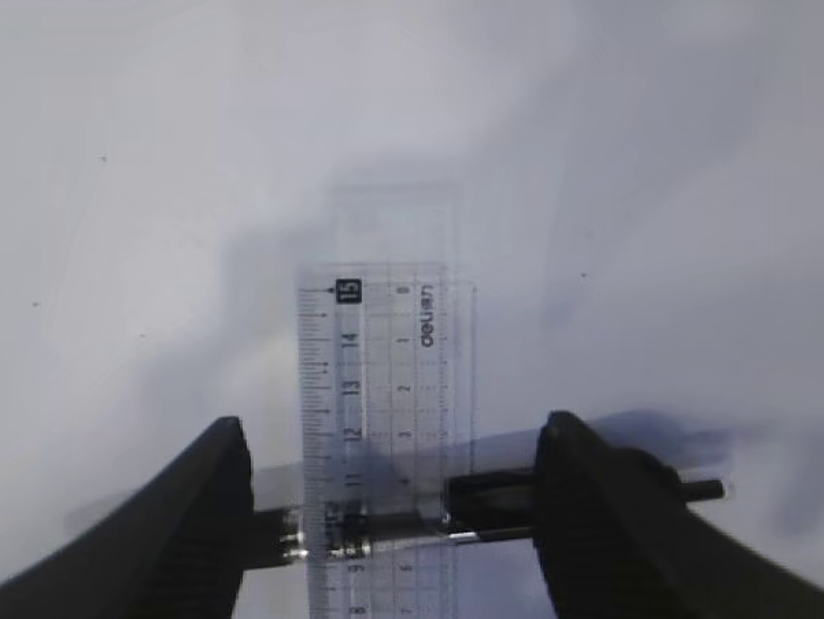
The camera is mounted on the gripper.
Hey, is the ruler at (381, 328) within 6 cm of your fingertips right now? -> yes
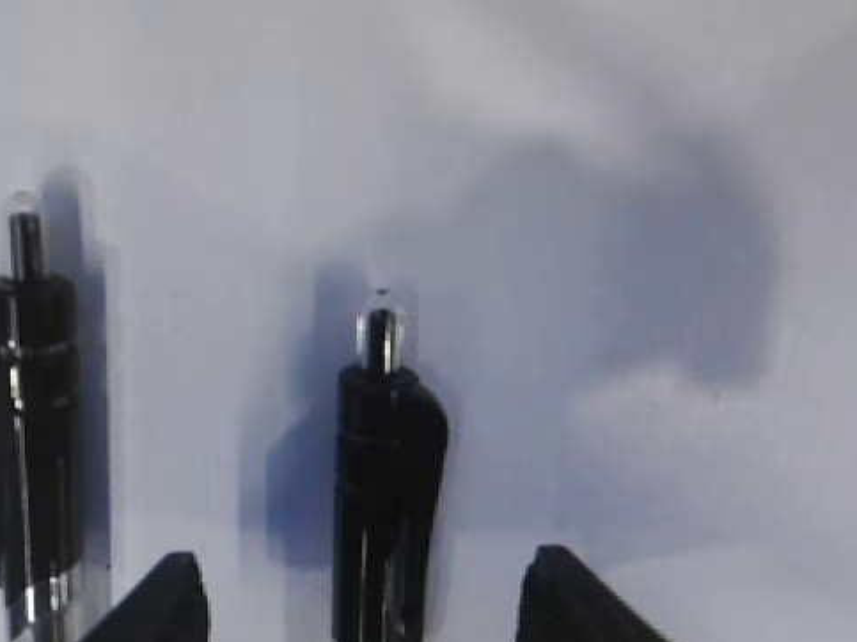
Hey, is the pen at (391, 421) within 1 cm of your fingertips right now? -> no
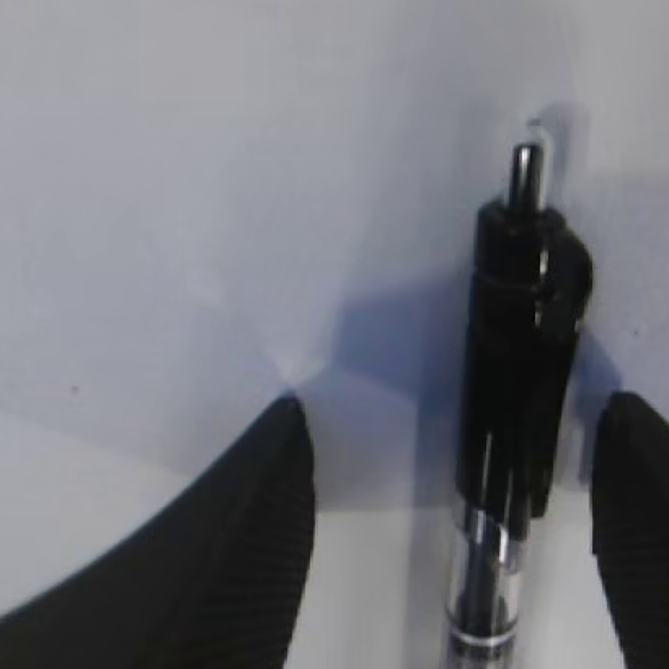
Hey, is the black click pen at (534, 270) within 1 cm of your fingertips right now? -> no
